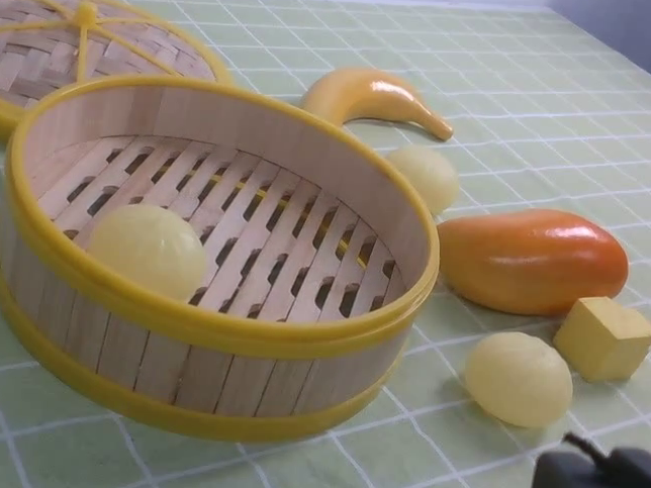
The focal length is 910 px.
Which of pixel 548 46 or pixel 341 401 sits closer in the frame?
pixel 341 401

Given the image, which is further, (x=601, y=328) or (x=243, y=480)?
(x=601, y=328)

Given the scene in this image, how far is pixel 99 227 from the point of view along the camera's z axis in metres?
0.414

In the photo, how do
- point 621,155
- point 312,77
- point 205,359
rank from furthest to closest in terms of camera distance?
point 621,155 → point 312,77 → point 205,359

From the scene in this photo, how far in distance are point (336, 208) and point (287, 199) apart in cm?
2.9

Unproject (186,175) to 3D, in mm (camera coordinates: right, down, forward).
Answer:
(-82, -41, 533)

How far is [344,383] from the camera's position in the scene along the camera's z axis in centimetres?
41.8

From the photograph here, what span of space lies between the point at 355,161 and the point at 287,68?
10.56 inches

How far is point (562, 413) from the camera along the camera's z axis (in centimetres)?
48.0

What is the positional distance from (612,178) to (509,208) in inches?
6.24

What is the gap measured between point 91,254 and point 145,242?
2.6cm

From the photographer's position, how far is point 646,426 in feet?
1.726

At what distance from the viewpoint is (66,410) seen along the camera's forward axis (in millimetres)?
386

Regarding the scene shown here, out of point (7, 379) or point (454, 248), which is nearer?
point (7, 379)

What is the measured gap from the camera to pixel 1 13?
62.6 centimetres

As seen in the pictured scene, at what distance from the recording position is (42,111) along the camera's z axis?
18.05 inches

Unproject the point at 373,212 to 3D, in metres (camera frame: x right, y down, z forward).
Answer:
(0.027, -0.018, 0.535)

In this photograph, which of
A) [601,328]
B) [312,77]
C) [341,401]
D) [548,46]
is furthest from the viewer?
[548,46]

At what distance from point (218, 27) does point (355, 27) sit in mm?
172

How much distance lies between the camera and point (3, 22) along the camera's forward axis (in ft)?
2.012

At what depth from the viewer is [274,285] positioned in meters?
0.468

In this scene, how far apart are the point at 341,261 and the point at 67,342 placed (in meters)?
0.172

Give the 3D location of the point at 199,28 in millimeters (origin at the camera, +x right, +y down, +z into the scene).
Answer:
(-110, -187, 798)
